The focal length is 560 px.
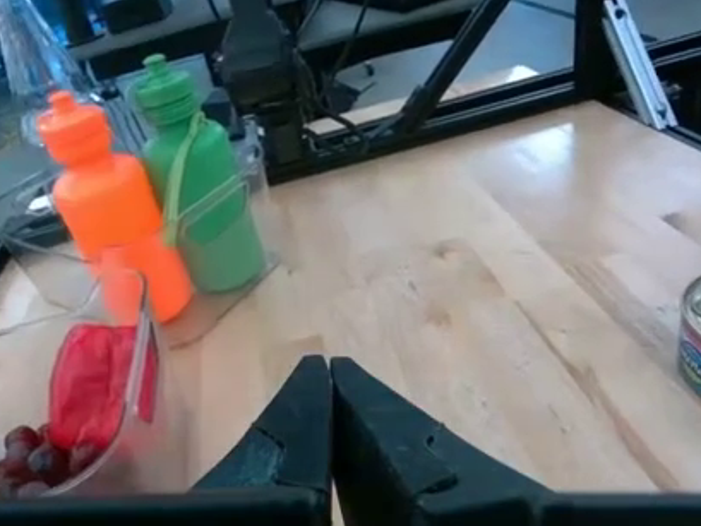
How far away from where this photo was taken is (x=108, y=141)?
38.9 cm

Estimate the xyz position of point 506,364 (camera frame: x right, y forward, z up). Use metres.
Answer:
(0.097, 0.364, -0.064)

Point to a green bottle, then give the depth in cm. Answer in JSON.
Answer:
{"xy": [196, 182], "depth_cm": 41.4}

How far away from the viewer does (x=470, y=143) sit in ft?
2.13

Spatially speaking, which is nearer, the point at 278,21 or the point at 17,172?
the point at 278,21

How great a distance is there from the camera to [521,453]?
0.31 metres

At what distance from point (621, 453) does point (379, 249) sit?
0.833ft

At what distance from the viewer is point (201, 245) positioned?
17.16 inches

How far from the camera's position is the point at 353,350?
0.40m

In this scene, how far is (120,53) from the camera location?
933 mm

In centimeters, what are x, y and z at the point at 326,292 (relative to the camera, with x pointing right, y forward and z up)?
(-2.1, 45.9, -2.4)

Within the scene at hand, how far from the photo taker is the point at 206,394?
1.254 ft

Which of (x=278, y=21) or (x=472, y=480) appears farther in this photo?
(x=278, y=21)

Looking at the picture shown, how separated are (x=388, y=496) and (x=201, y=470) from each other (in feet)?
0.96

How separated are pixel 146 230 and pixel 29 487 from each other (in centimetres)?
20.7

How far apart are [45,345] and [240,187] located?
0.23 m

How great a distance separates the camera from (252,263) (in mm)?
476

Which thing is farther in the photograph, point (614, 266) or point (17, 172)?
point (17, 172)

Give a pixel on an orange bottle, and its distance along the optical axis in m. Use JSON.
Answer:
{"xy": [110, 206], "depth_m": 0.387}
